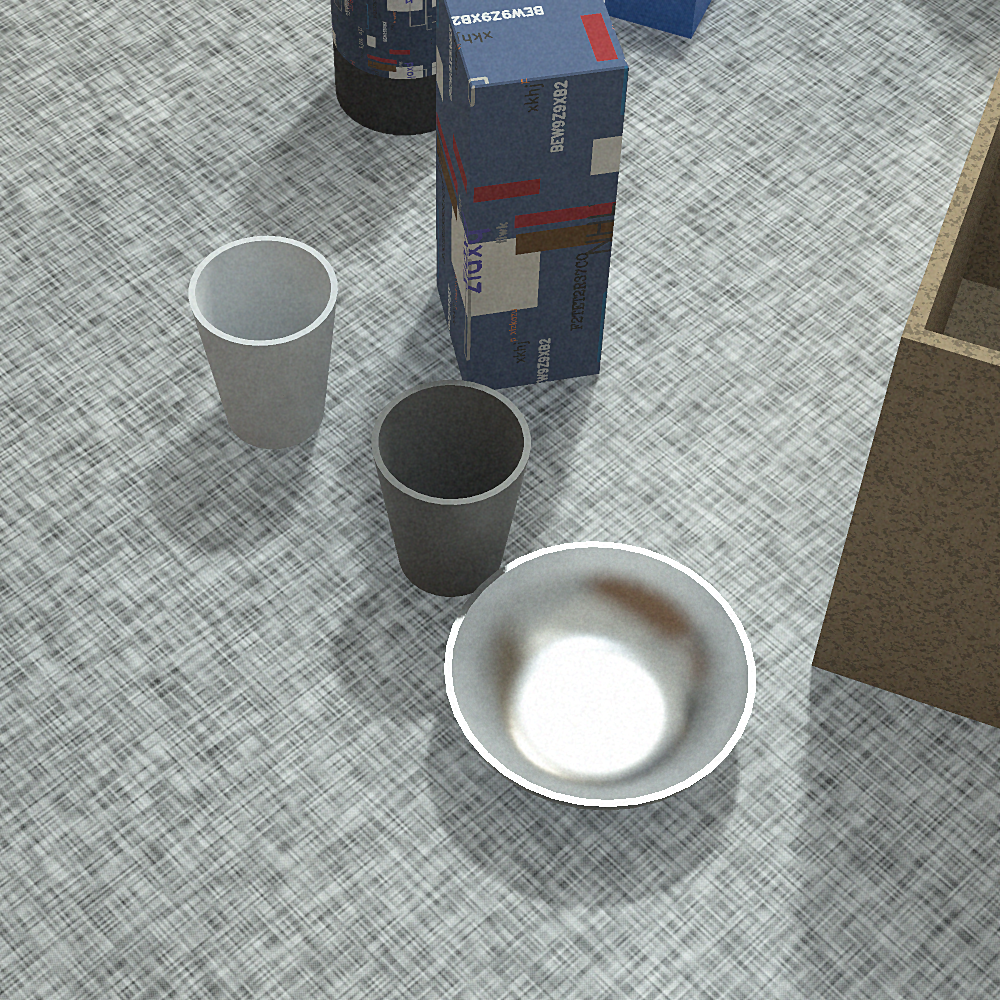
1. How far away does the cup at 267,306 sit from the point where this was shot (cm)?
96.2
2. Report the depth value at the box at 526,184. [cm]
88.7
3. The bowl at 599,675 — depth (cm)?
89.3
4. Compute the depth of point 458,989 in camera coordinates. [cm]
80.9
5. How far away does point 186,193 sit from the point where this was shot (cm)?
107.1
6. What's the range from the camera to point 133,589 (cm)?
92.0
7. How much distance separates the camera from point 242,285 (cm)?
94.8
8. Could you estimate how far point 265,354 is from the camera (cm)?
90.1
